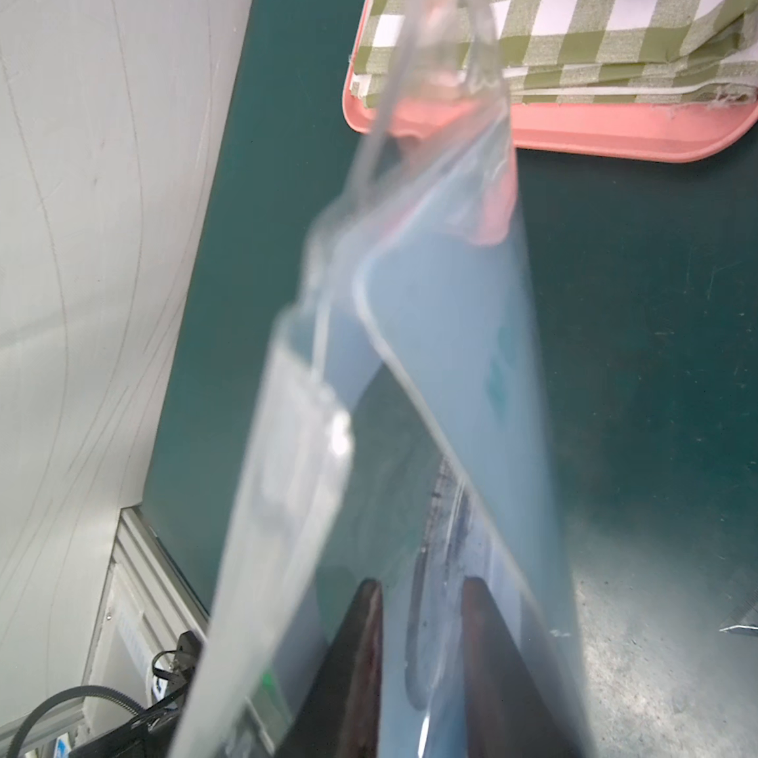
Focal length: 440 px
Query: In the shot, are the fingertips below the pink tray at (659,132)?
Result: yep
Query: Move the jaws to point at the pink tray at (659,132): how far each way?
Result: 13.4 cm right / 8.1 cm up
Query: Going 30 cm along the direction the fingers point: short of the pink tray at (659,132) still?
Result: nope
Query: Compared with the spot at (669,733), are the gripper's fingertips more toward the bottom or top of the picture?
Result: top
